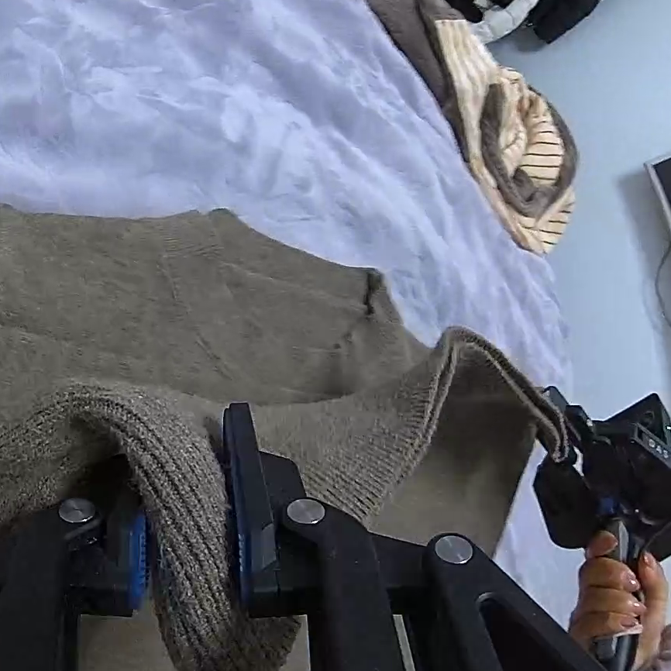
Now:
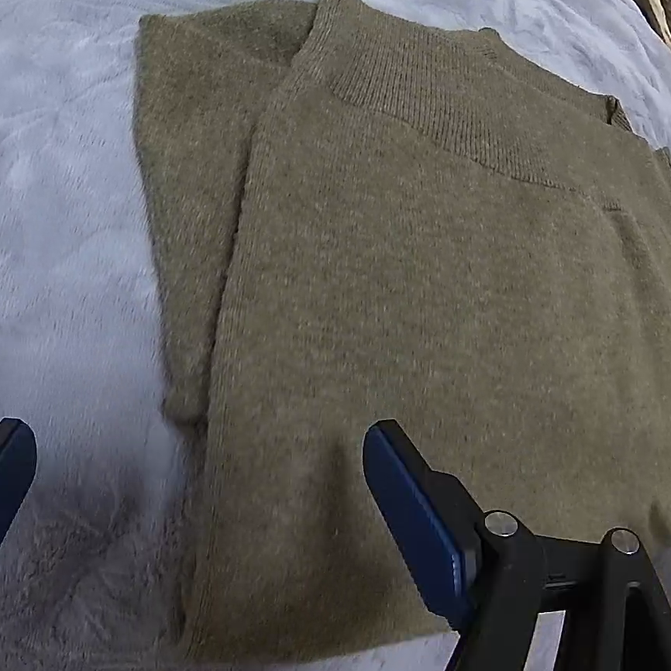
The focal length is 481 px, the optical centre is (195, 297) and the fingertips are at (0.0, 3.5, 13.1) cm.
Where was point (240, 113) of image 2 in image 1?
out of view
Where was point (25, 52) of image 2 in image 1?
out of view
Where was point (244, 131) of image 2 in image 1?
out of view
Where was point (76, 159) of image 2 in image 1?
out of view
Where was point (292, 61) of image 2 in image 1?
out of view
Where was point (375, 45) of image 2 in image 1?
[49, 259]
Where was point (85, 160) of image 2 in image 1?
out of view
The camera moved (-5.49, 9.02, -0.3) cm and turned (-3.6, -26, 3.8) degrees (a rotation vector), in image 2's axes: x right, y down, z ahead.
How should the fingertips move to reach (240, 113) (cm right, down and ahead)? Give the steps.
Same point in image 1: out of view, so can't triangulate
Depth ≈ 16.3 cm
Right of the camera ≈ 1.6 cm
Down from the camera ≈ -6.6 cm
Offset = (right, down, depth) - fingertips = (1.6, -6.6, 16.3) - (0.0, 3.5, 13.1) = (1.6, -10.1, 3.2) cm
Would closing now pinch that exact spot? no
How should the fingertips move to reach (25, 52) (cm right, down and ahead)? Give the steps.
Same point in image 1: out of view, so can't triangulate
Depth ≈ 16.2 cm
Right of the camera ≈ -6.6 cm
Down from the camera ≈ -9.6 cm
Offset = (right, down, depth) - fingertips = (-6.6, -9.6, 16.2) - (0.0, 3.5, 13.1) = (-6.6, -13.1, 3.1) cm
Would closing now pinch that exact spot? no
